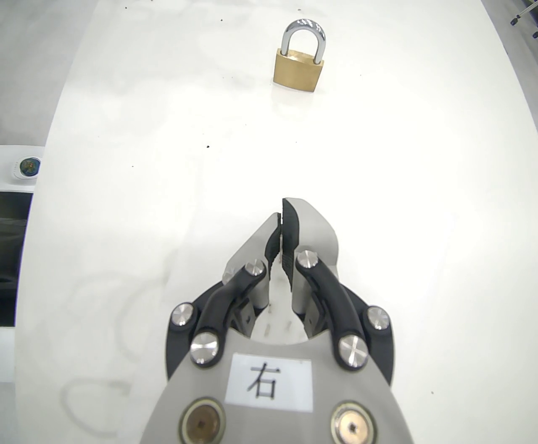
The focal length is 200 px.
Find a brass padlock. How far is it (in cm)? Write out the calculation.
Pixel: (297, 70)
Opposite edges: (292, 88), (310, 20)
Size in pixels = sqrt((310 - 292)^2 + (88 - 20)^2) = 70 px
Real size: about 5.9 cm
Depth = focal length * real size / size in pixels = 200 * 5.9 / 70 = 16.9 cm
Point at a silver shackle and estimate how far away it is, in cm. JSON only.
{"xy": [303, 23], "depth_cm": 14.9}
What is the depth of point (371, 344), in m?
0.060
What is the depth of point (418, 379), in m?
0.161
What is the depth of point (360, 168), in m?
0.195
